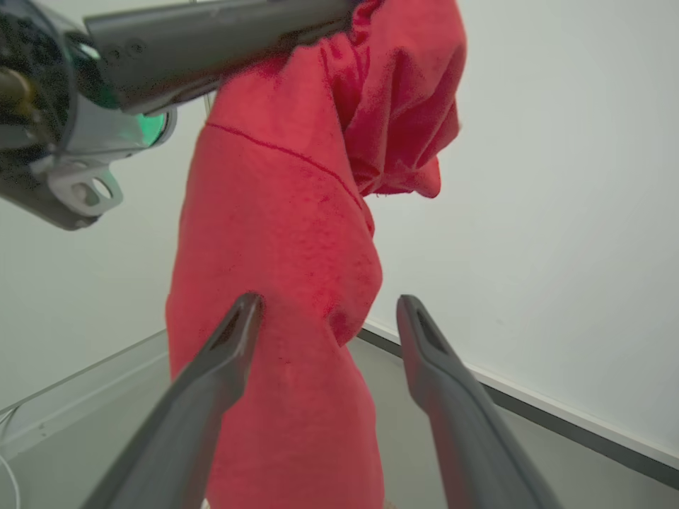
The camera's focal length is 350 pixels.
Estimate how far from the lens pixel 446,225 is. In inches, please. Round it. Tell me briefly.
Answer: The camera sees pixel 446,225 at a depth of 24in.
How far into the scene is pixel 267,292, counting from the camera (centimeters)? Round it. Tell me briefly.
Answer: Seen from the camera, pixel 267,292 lies at a depth of 11cm.
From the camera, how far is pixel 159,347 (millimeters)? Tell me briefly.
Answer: Measured from the camera, pixel 159,347 is 798mm away.
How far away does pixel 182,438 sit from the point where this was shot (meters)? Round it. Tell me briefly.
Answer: Along the camera's viewing axis, pixel 182,438 is 0.06m out.
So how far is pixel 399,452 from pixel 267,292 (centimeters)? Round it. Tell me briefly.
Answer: The actual distance between pixel 399,452 and pixel 267,292 is close to 57cm.
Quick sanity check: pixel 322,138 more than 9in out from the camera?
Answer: No
